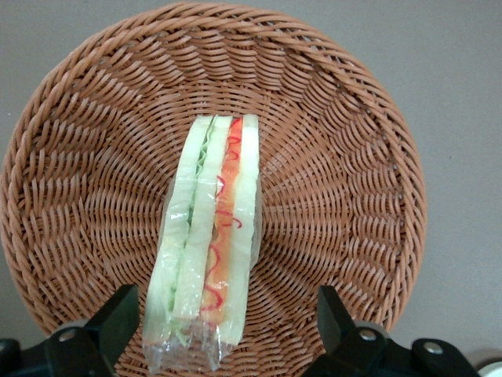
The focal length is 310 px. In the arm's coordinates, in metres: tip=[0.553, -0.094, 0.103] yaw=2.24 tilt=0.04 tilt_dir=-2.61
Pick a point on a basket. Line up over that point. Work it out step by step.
Basket: at (345, 181)
Going straight down, the gripper lands at: (230, 290)
Gap right in the picture: about 0.088 m
Gap up in the picture: about 0.049 m
Picture right, in the arm's axes = (cos(yaw), sin(yaw)) = (cos(2.24), sin(2.24)) = (-0.620, 0.784)
Picture up, in the arm's axes = (-sin(yaw), cos(yaw)) = (-0.784, -0.620)
Move = gap right * picture right + gap up * picture up = 0.088 * (-0.620, 0.784) + 0.049 * (-0.784, -0.620) = (-0.093, 0.039) m
New position = tip + move = (0.553, -0.094) + (-0.093, 0.039) = (0.460, -0.055) m
Length of the move = sqrt((-0.093)^2 + 0.039^2) = 0.101 m
Lined up before the move (within 0.02 m)? 0.101 >= 0.02, so no
